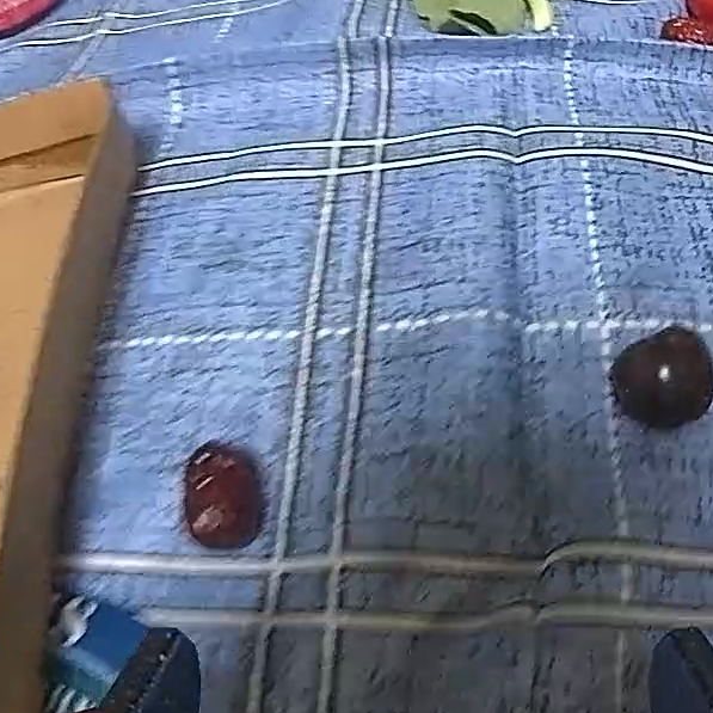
Q1. Seen from the camera, does reaching the dark brown wrinkled fruit at (221, 474) from its right put the hand between the dark round fruit at (665, 373) and the dark brown wrinkled fruit at (221, 474)?
A. yes
B. no
A1. A

Q2. If the dark brown wrinkled fruit at (221, 474) is struck on the side facing away from the dark round fruit at (665, 373), which way does it get knocked from the camera's view, left or right?
A. right
B. left
A2. A

